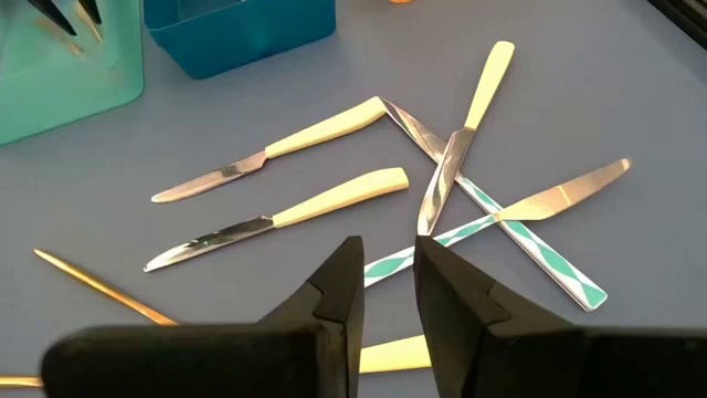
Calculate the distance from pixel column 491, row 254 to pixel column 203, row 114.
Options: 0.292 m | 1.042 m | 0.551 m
0.292 m
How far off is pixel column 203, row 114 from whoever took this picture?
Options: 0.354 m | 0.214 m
0.354 m
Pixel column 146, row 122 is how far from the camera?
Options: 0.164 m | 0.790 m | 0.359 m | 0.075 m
0.359 m
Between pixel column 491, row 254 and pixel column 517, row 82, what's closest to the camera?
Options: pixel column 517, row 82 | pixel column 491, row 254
pixel column 491, row 254
